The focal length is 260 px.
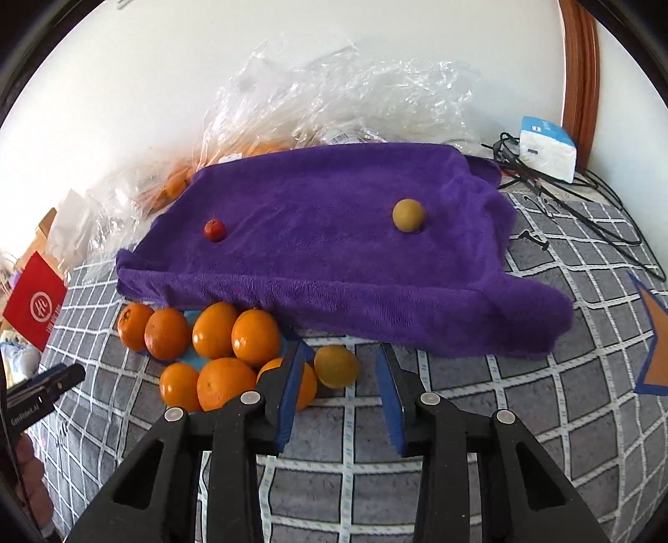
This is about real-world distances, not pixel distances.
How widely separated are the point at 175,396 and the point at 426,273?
184 mm

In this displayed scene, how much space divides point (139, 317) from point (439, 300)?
0.717 feet

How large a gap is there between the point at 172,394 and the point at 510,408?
0.649ft

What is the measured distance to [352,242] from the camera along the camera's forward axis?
20.5 centimetres

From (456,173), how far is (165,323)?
0.900 ft

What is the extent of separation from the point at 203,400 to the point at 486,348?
0.165 m

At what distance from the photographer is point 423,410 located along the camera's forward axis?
70 mm

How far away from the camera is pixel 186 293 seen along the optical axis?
17.5cm

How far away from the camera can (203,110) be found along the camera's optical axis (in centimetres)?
34.6

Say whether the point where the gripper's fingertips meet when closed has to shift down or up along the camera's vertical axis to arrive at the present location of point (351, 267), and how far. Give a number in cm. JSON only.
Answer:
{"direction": "up", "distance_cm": 4.9}

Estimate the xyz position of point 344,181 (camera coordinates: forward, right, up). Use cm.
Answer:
(27.0, 0.6, 11.4)

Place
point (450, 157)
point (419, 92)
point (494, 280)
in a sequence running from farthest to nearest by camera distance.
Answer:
1. point (419, 92)
2. point (450, 157)
3. point (494, 280)

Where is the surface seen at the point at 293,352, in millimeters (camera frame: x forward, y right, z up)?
(101, -18, -28)

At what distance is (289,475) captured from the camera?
10.8 centimetres

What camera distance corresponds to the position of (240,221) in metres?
0.256

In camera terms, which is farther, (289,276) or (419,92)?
(419,92)

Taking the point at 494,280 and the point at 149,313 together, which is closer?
the point at 494,280

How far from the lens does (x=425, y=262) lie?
0.586ft

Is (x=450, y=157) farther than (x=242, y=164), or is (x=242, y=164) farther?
(x=242, y=164)

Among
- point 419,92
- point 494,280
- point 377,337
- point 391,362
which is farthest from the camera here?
point 419,92

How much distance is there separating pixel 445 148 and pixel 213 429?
0.296 metres

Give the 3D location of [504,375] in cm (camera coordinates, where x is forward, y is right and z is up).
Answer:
(12.0, 9.7, -5.3)

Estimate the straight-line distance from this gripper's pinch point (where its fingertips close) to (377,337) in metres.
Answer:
0.031

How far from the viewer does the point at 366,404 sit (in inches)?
5.12

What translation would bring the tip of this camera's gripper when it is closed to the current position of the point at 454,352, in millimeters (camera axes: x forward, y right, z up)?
(6, 65, -3)

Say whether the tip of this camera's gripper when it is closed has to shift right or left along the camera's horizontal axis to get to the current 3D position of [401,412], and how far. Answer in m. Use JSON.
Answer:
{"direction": "right", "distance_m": 0.018}

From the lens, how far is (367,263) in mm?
188
